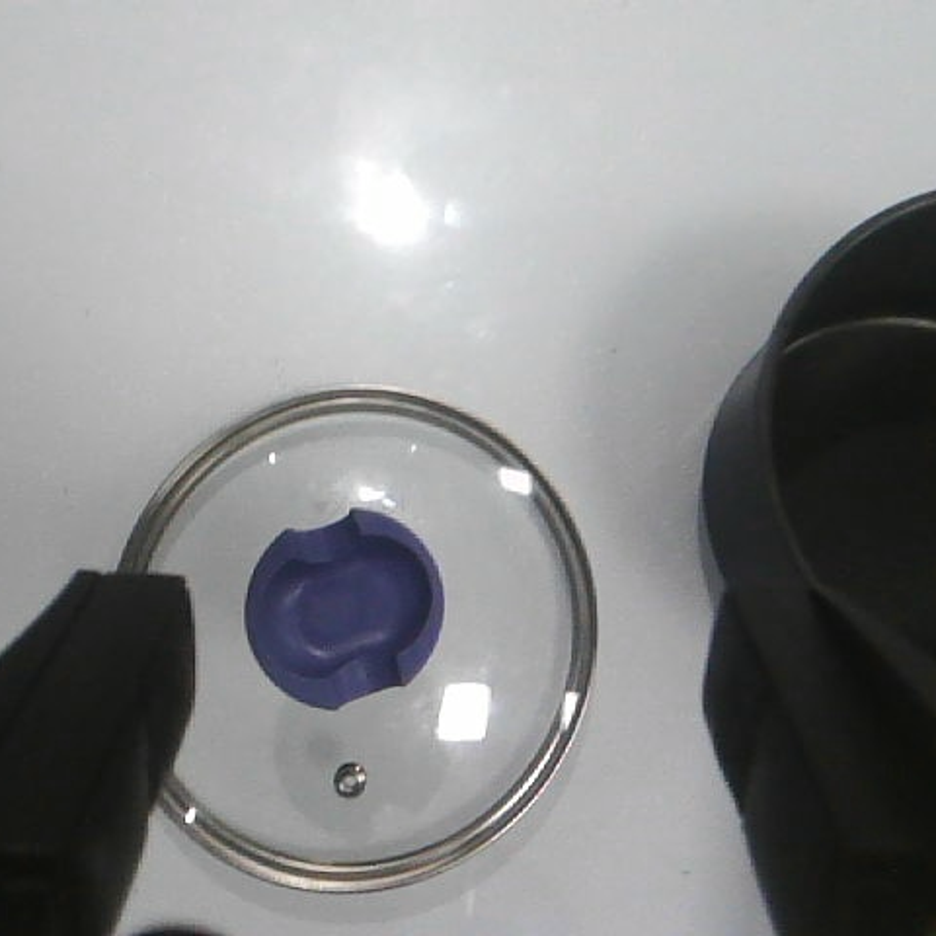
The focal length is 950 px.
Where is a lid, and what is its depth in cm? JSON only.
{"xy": [381, 560], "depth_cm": 29.8}
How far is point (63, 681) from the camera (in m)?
0.09
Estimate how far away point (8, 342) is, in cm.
36.9
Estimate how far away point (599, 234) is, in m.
0.38
